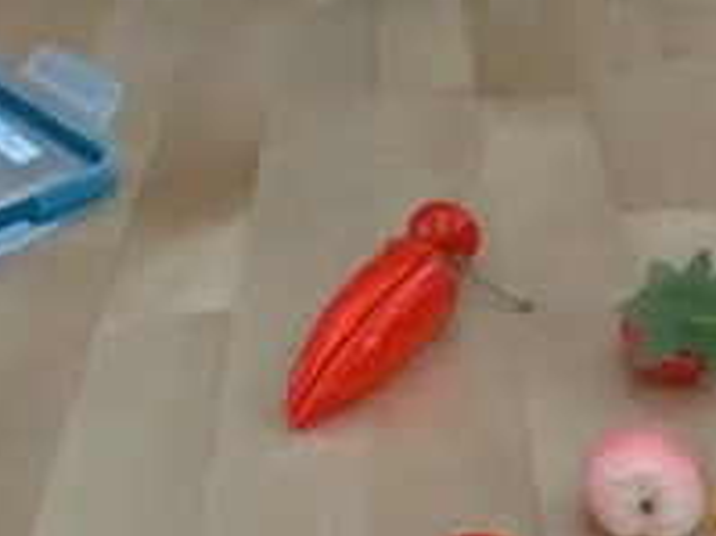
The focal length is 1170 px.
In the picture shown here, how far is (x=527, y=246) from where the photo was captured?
43.2 centimetres

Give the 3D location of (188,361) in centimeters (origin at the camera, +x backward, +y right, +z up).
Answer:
(-37.9, -5.5, -3.1)

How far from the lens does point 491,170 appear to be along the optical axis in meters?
0.482

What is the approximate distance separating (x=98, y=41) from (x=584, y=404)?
36.9cm

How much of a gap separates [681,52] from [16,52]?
13.03 inches

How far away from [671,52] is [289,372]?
0.965ft

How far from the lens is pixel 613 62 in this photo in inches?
22.30

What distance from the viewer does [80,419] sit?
357 millimetres

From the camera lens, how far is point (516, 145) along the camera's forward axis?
0.499 metres

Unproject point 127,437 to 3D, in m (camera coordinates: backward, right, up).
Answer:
(-0.348, -0.070, -0.051)

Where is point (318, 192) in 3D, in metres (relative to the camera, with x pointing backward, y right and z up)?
(-0.473, -0.016, 0.029)

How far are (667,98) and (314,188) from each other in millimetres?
169

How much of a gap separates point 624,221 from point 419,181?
8.3 centimetres

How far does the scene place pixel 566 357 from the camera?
14.69 inches

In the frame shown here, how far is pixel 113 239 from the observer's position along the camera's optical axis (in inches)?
17.59

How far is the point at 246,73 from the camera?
0.574 m

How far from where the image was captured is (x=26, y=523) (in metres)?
0.319
